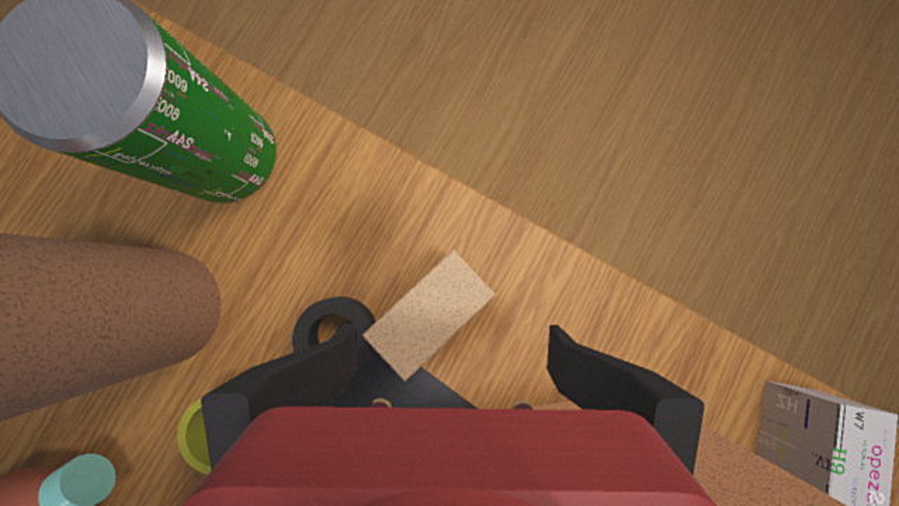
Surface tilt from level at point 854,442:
0 degrees
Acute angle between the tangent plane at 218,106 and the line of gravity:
0 degrees
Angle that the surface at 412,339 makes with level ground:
0 degrees
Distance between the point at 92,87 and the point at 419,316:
0.17 metres
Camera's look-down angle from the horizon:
86 degrees
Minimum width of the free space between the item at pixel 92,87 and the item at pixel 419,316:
0.13 metres
